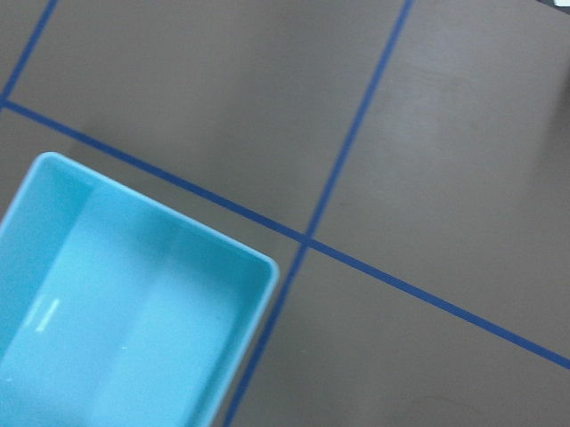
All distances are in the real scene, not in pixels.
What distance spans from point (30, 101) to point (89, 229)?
0.568 feet

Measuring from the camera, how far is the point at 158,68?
19.20 inches

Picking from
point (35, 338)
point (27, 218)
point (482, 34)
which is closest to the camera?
point (27, 218)

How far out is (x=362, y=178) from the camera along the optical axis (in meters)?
0.472

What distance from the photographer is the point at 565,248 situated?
0.467 meters

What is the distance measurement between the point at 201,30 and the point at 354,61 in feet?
0.609

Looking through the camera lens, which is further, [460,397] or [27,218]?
[460,397]

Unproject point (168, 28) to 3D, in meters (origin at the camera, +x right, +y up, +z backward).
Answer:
(-0.139, 0.221, -0.492)

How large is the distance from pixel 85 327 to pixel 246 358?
18.0cm

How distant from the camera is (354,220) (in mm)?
467

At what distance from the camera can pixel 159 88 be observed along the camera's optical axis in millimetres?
484

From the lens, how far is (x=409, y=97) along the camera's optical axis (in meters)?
0.482

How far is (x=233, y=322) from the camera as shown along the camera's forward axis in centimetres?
44.8

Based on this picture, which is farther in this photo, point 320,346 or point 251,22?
point 251,22

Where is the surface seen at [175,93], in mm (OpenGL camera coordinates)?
(-128, 139, -481)

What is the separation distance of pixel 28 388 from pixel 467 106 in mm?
584

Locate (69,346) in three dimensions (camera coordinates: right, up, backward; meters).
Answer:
(-0.234, -0.147, -0.447)

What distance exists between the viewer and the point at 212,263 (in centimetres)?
45.6

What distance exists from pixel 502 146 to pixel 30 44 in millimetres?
571

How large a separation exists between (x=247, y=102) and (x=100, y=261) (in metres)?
0.245

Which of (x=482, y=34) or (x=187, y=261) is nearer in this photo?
(x=187, y=261)

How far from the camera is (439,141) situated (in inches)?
18.78

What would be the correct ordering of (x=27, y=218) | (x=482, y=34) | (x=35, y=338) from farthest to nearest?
(x=482, y=34) > (x=35, y=338) > (x=27, y=218)
